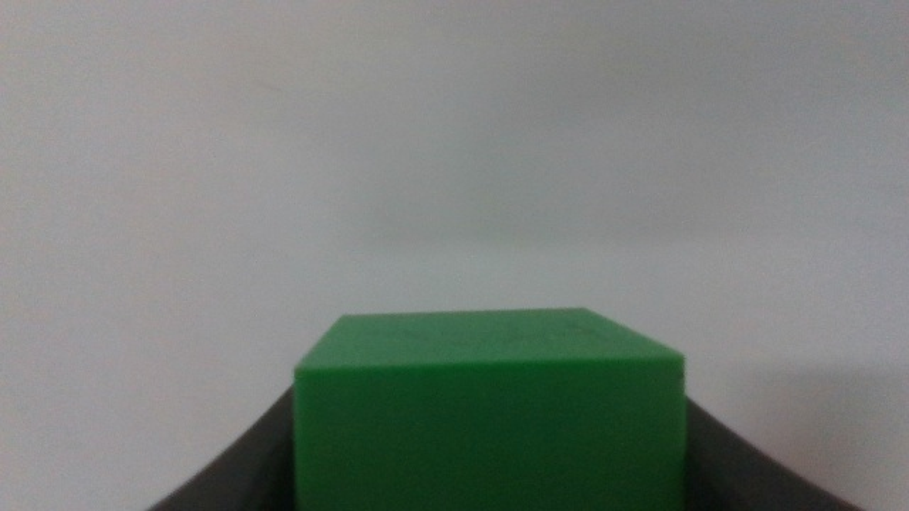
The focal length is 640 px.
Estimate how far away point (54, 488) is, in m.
0.196
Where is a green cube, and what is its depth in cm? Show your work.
Pixel: (497, 410)
Endpoints: (294, 410), (685, 410)
Apparent size = 685 - 294 = 391 px
Physical size ≈ 5.7 cm
Distance from the camera = focal length × physical size / apparent size = 640 × 5.7 / 391 = 9.3 cm
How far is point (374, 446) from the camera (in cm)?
8.7
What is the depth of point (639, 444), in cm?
9.2
